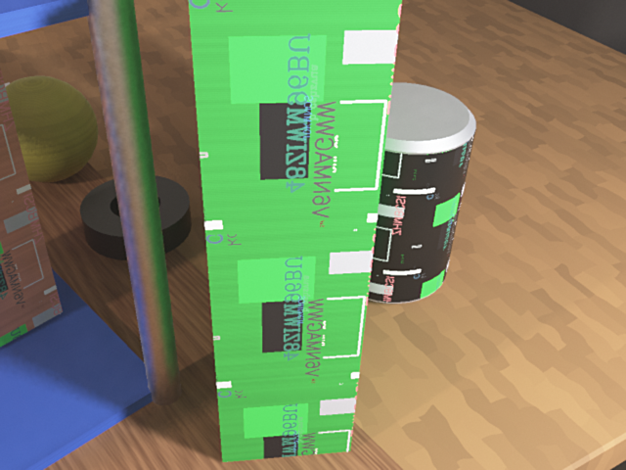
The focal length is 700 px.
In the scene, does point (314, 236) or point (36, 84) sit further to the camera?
point (36, 84)

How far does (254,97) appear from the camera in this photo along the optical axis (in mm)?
211

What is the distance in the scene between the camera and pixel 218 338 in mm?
272

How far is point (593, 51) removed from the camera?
725mm

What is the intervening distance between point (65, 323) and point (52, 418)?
6.4cm

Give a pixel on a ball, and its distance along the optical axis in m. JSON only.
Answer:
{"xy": [52, 126], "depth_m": 0.453}

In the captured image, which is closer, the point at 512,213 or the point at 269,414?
the point at 269,414

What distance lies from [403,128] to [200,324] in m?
0.156

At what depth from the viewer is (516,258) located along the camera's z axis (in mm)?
450

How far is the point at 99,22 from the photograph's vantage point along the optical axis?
0.228 meters

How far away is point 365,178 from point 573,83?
1.642 ft

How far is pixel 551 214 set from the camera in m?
0.489

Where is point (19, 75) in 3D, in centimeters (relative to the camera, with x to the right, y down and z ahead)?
(-26.7, -14.4, 63.2)

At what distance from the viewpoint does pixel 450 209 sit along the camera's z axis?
14.85 inches

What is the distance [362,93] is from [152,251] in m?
0.121

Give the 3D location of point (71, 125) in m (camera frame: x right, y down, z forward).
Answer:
(-0.160, -0.072, 0.461)

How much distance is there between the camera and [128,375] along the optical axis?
0.352 meters
